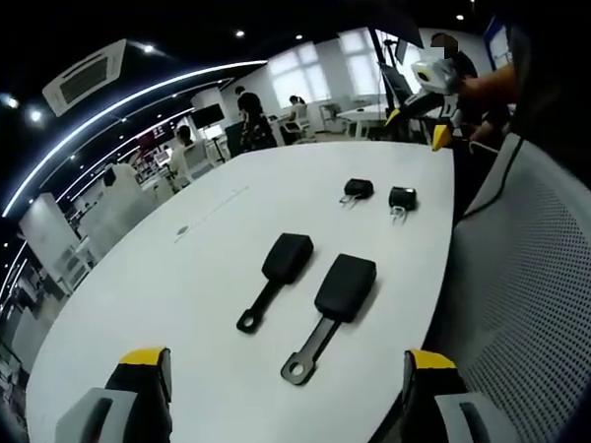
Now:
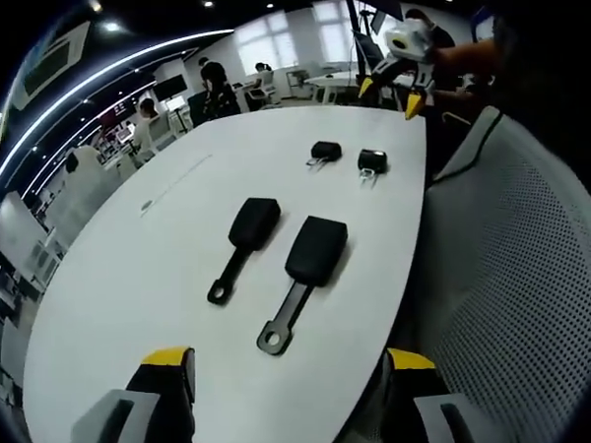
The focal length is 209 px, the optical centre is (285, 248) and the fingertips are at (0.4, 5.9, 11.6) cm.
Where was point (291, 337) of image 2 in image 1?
[314, 369]
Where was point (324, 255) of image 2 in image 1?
[353, 292]
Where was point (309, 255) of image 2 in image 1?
[338, 292]
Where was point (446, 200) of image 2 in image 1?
[474, 235]
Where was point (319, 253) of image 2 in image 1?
[348, 290]
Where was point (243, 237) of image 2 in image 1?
[276, 271]
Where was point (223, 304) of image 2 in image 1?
[251, 333]
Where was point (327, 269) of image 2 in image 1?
[355, 305]
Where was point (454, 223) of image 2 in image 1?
[481, 259]
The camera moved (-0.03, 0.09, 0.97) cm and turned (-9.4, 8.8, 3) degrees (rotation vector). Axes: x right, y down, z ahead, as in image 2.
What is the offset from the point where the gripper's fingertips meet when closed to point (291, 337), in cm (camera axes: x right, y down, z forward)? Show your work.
Match in image 1: (314, 369)
Lens distortion: too large to triangulate
Depth by eye ≈ 19.3 cm
Right of the camera ≈ 0.5 cm
Down from the camera ≈ 8.7 cm
From the fingertips = (right, down, depth) - fingertips = (0.5, 8.7, 19.3) - (0.4, 5.9, 11.6) = (0.1, 2.8, 7.7) cm
Is that point where the fingertips would close? no
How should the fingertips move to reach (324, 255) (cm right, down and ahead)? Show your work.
Match in image 1: (353, 292)
Lens distortion: small
Without the rotation = (353, 292) rotated by (9.4, -8.8, -3) degrees = (319, 254)
Disparity in x = 319 - 324 = -5 px, too small to triangulate
Depth by eye ≈ 20.9 cm
Right of the camera = (x - centre x) × depth / focal length = (324 - 285) × 20.9 / 209 = 3.9 cm
Down from the camera = (y - centre y) × depth / focal length = (255 - 248) × 20.9 / 209 = 0.7 cm
From the fingertips = (right, down, depth) - fingertips = (3.9, 0.7, 20.9) - (0.4, 5.9, 11.6) = (3.5, -5.2, 9.3) cm
Is that point where the fingertips would close? no
